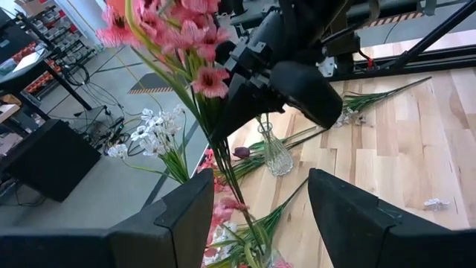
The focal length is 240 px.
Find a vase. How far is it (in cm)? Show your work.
Location: (278, 159)
Endpoints: (264, 154), (282, 143)
Span in the image = √((282 − 264)² + (154 − 143)²) = 21 px
True span ≈ 5.1 cm
Depth = focal length × true span ÷ span in the image = 240 × 5.1 ÷ 21 = 58.3 cm
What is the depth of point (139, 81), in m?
3.595
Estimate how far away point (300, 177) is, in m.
0.584
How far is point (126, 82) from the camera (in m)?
3.818
